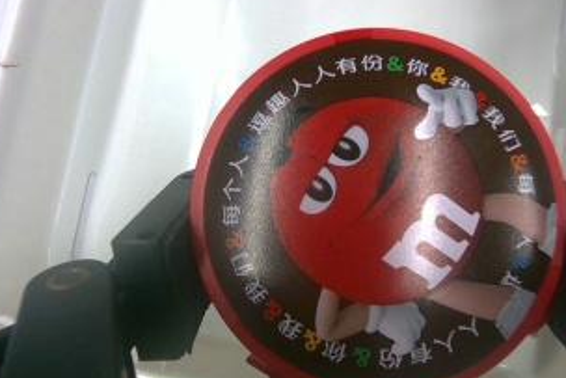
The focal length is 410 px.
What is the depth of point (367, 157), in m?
0.07
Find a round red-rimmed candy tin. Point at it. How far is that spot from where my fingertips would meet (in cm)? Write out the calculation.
Where the fingertips would meet: at (373, 210), depth ~ 11.2 cm
Round red-rimmed candy tin: at (378, 194), depth ~ 6.6 cm
Ahead = object depth - fingertip depth = 6.6 - 11.2 = -4.6 cm
Right of the fingertips ~ -0.3 cm
Down from the fingertips ~ -0.3 cm
Total distance = sqrt(ahead**2 + right**2 + down**2) = sqrt((-4.6)**2 + (-0.3)**2 + (-0.3)**2) = 4.6 cm
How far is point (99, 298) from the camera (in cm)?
6.3
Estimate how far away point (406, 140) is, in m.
0.07
